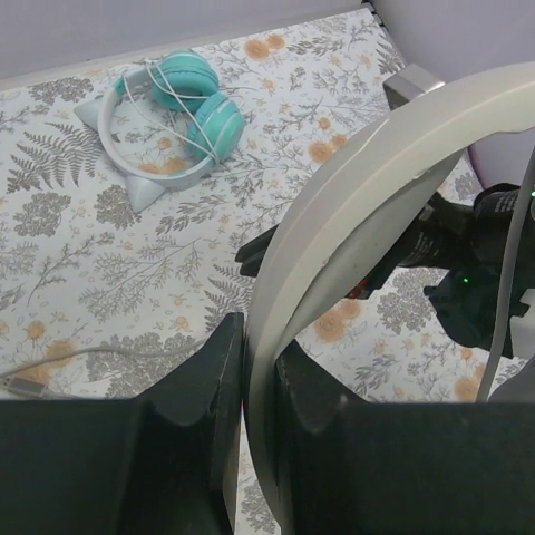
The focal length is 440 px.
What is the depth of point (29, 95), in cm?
58.1
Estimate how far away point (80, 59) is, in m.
0.623
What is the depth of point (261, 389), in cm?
11.2
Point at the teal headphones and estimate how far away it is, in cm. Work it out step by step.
Pixel: (184, 83)
Edges: (109, 158), (220, 93)
Size in the image = √((220 − 109)² + (158 − 93)²) = 129 px
Physical size ≈ 16.5 cm
Depth = focal length × physical size ÷ size in the image = 440 × 16.5 ÷ 129 = 56.3 cm
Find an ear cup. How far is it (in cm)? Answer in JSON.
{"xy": [219, 116], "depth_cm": 55.1}
